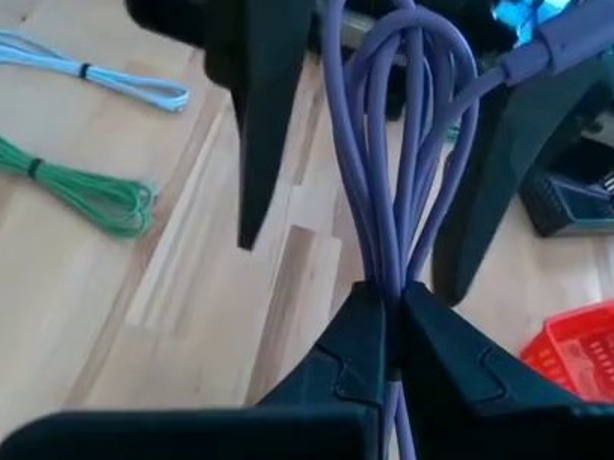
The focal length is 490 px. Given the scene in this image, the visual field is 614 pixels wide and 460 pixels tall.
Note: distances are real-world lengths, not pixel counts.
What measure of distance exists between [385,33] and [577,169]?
0.12 meters

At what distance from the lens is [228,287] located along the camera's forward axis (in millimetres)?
352

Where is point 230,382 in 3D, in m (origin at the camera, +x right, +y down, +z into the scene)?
(-0.048, 0.097, 0.319)

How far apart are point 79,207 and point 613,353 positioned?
45.6 cm

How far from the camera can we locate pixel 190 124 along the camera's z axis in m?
0.42

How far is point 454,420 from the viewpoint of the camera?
6.1cm

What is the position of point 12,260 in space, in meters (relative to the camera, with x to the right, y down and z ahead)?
(-0.183, 0.019, 0.320)

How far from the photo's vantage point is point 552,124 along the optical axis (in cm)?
12.5

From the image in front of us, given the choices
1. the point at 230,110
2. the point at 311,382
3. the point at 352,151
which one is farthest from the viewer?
the point at 230,110

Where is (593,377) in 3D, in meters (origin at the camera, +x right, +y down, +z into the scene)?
(0.249, 0.128, 0.405)

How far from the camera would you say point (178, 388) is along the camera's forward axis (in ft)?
1.01

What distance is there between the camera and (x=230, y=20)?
0.440 feet

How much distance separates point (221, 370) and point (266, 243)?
10.1 centimetres

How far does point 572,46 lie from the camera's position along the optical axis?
0.09 meters

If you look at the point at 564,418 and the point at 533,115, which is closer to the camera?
the point at 564,418

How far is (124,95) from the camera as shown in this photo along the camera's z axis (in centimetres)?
41.2

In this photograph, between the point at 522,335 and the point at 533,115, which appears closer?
the point at 533,115

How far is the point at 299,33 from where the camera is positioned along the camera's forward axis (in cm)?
12.1

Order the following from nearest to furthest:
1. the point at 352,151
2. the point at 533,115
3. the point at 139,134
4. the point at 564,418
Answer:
the point at 564,418 → the point at 352,151 → the point at 533,115 → the point at 139,134

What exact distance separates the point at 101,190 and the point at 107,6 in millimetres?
214

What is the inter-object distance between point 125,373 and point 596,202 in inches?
18.09

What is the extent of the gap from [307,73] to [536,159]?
1.290ft

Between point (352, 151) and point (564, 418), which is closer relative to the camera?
point (564, 418)
